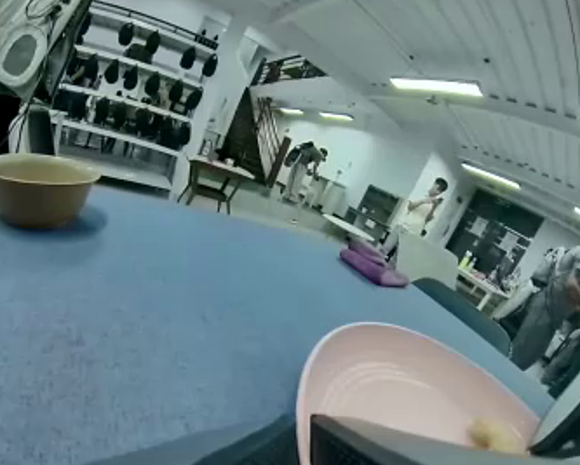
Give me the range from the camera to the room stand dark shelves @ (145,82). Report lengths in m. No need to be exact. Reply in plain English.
I'd say 2.5 metres.

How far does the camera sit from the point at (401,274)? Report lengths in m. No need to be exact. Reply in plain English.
Around 0.5 metres.

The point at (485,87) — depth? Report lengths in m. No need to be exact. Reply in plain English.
The point at (485,87) sits about 2.4 metres away.

